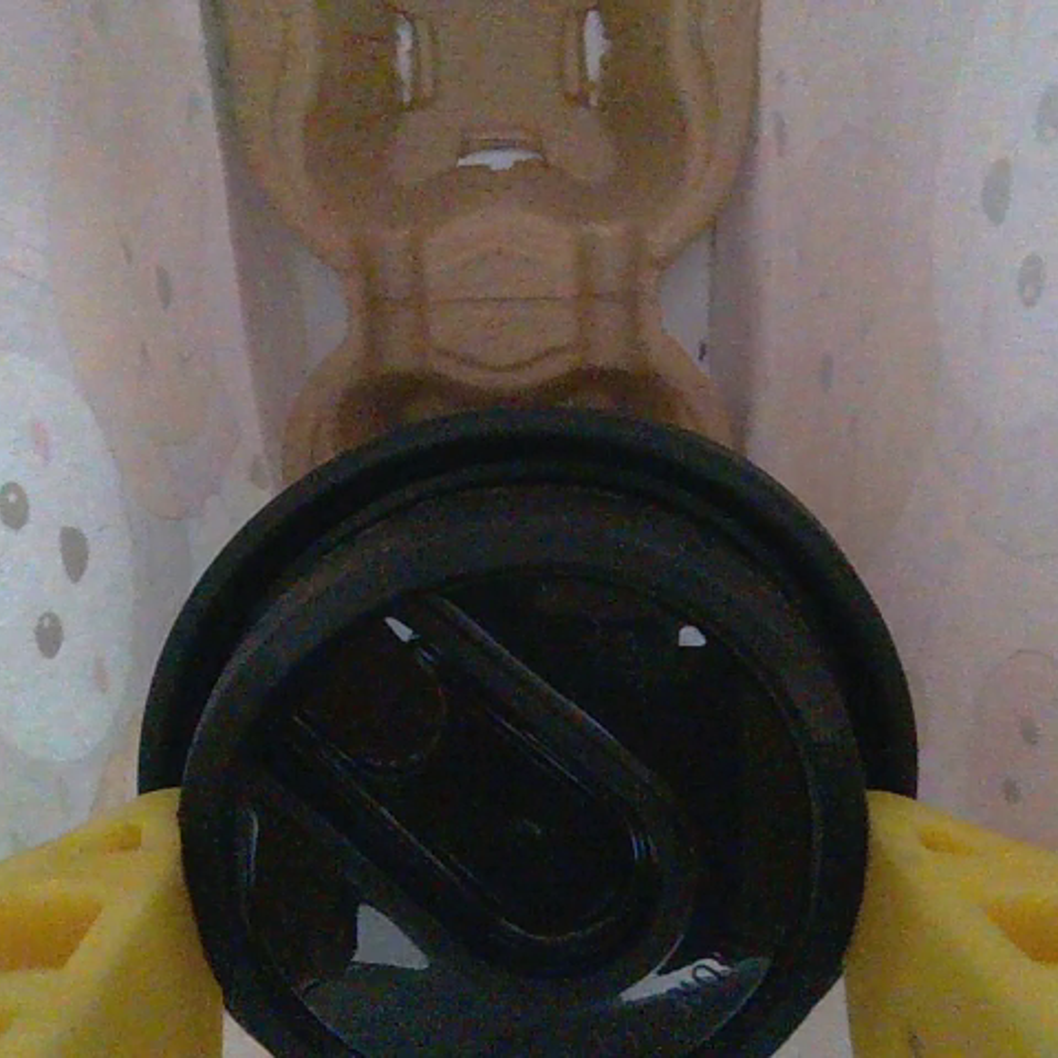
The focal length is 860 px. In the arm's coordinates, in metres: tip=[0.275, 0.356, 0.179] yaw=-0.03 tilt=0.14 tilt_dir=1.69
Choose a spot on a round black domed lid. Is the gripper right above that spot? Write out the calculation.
Round black domed lid: pixel (530, 796)
Spot straight below the gripper: (541, 845)
Offset right in the picture ≈ -0.001 m
Offset up in the picture ≈ 0.009 m
Picture right, in the arm's axes = (cos(yaw), sin(yaw)) = (cos(-0.03), sin(-0.03)) = (1.000, -0.030)
Picture up, in the arm's axes = (-sin(yaw), cos(yaw)) = (0.030, 1.000)
Move = offset right × picture right + offset up × picture up = -0.001 × (1.000, -0.030) + 0.009 × (0.030, 1.000) = (-0.001, 0.009) m
Goal = tip + move = (0.275, 0.356) + (-0.001, 0.009) = (0.274, 0.365) m
Length of the move = √((-0.001)² + 0.009²) = 0.009 m
Lined up (within 0.02 m)? 0.009 < 0.02, so yes
